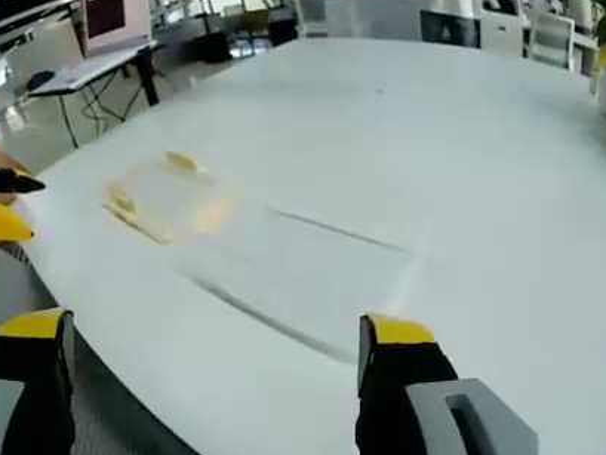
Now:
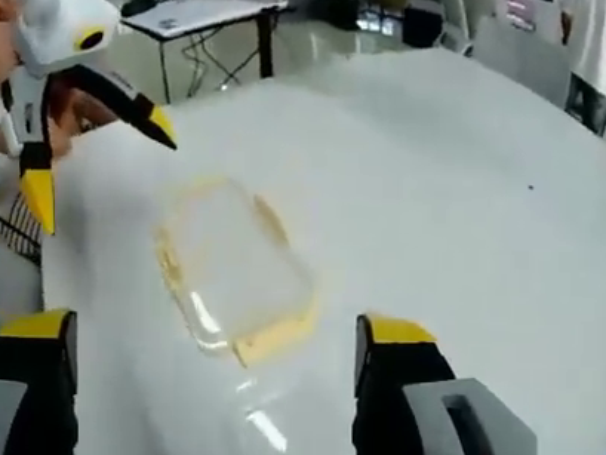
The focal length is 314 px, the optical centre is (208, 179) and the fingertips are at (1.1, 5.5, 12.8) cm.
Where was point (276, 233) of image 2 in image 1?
[188, 167]
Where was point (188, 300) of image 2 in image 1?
[143, 222]
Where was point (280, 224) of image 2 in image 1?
[189, 161]
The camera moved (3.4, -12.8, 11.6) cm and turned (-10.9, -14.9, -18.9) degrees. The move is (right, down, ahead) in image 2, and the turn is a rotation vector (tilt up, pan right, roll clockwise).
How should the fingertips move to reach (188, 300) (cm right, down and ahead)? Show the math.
Same point in image 1: (143, 222)
Lens distortion: small
Corrected for the turn = (143, 222) rotated by (10.9, 14.9, 18.9) degrees = (224, 153)
Disparity in y = 153 - 300 = -147 px
Pixels from centre = 153 - 179 = -26 px
Depth = (focal length * move down - pixels from centre * move ahead) / disparity = (314 * (-12.8) - (-26) * 11.6) / (-147) = (-4019.2 - (-301.6)) / (-147) = -3717.6 / (-147) = 25.3 cm
Right of the camera ~ -1.6 cm
Down from the camera ~ 10.3 cm
From the fingertips = (right, down, depth) - fingertips = (-1.6, 10.3, 25.3) - (1.1, 5.5, 12.8) = (-2.7, 4.8, 12.5) cm
Between the fingers? no
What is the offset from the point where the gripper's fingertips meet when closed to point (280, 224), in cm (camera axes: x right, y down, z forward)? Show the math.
Same point in image 1: (189, 161)
Lens distortion: small
Corrected for the turn = (189, 161) rotated by (10.9, 14.9, 18.9) degrees = (288, 108)
Disparity in y = 108 - 224 = -116 px
Pixels from centre = 108 - 179 = -71 px
Depth = (focal length * move down - pixels from centre * move ahead) / disparity = (314 * (-12.8) - (-71) * 11.6) / (-116) = (-4019.2 - (-823.6)) / (-116) = -3195.6 / (-116) = 27.5 cm
Right of the camera ~ 6.5 cm
Down from the camera ~ 4.1 cm
From the fingertips = (right, down, depth) - fingertips = (6.5, 4.1, 27.5) - (1.1, 5.5, 12.8) = (5.4, -1.4, 14.7) cm
Between the fingers? no
